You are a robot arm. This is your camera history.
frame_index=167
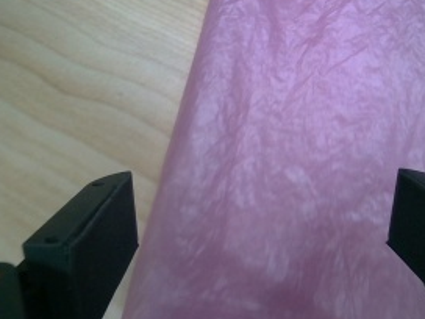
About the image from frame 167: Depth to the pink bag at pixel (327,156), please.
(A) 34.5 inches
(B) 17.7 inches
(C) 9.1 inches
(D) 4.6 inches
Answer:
(D)
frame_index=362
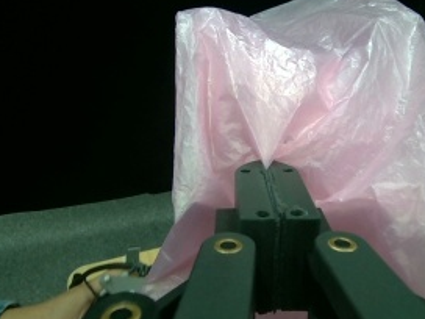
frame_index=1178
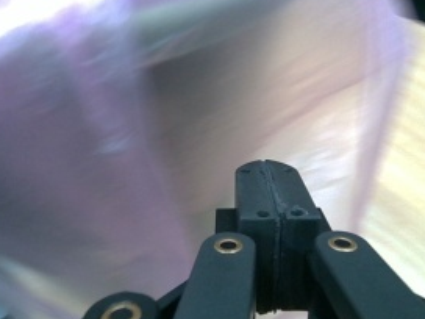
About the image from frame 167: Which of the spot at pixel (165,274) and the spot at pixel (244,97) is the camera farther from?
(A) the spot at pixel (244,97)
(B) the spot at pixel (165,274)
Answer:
(A)
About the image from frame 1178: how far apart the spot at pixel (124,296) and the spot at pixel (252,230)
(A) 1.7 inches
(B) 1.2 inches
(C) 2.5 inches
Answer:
(B)
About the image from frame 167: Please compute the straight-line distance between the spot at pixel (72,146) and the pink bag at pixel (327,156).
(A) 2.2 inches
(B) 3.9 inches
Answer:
(B)
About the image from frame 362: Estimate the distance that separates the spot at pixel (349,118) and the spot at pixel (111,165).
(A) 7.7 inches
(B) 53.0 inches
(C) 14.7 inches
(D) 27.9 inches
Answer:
(B)
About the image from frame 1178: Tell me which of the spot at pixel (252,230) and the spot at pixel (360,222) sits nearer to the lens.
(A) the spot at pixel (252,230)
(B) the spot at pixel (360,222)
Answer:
(A)
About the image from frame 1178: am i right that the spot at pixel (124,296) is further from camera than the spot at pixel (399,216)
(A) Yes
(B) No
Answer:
(B)
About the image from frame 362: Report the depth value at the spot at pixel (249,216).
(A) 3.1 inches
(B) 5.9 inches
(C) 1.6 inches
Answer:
(A)
